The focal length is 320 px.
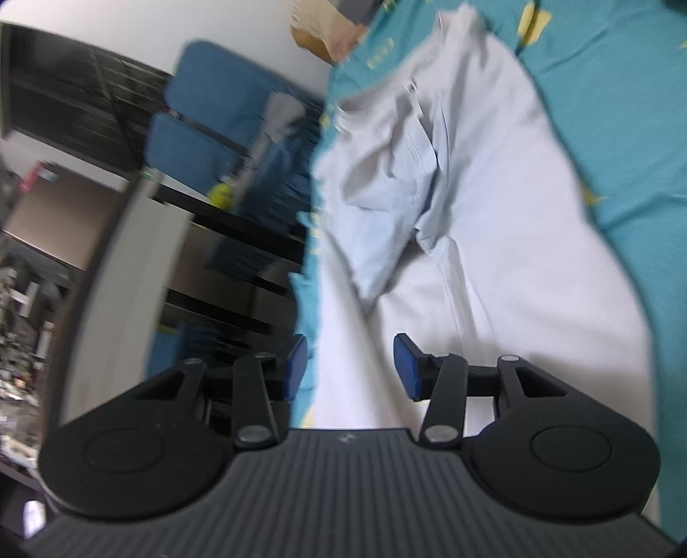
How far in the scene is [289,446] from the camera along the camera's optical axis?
0.178 feet

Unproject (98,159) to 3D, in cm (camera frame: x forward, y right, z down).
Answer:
(153.9, -165.8, -70.4)

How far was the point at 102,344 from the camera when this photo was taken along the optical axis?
49.2 centimetres

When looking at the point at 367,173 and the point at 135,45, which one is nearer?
the point at 367,173

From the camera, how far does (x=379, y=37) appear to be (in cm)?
55.4

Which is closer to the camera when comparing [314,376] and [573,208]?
[573,208]

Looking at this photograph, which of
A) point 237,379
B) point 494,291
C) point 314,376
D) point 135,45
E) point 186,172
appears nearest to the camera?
point 237,379

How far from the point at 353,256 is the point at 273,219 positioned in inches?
35.43

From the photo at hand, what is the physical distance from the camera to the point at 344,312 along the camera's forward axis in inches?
10.97

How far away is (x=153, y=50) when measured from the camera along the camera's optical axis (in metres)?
0.921

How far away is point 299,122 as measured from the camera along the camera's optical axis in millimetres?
930

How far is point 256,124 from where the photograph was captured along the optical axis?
1.193m

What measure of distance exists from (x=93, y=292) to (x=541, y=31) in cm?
83.2

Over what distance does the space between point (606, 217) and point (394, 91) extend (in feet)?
1.158

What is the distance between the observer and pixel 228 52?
38.63 inches

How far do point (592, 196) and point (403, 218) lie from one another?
0.139 metres

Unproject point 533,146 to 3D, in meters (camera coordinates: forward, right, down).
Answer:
(0.161, 0.112, -0.073)
